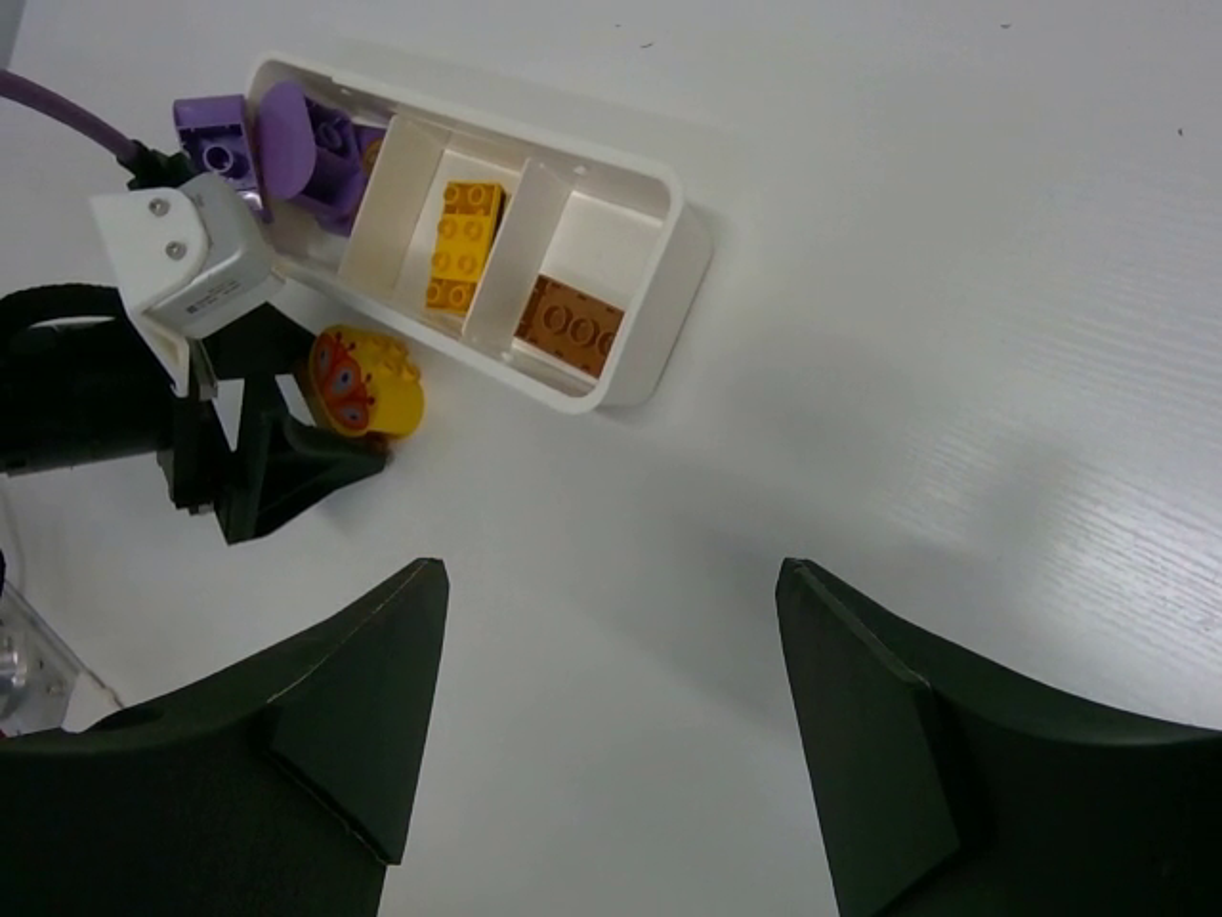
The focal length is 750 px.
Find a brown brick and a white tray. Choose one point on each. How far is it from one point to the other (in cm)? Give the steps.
Brown brick: at (569, 321), depth ≈ 34.1 cm
White tray: at (613, 249), depth ≈ 34.4 cm
Difference across the image ≈ 3.9 cm
Depth difference = 34.4 − 34.1 = 0.3 cm
Straight-line distance = √(difference across the image² + depth difference²) = √(3.9² + 0.3²) = 3.9 cm
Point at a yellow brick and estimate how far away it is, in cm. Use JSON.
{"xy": [464, 245], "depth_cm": 35.7}
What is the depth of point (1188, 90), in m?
0.251
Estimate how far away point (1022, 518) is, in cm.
26.9
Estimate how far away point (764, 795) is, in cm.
30.6
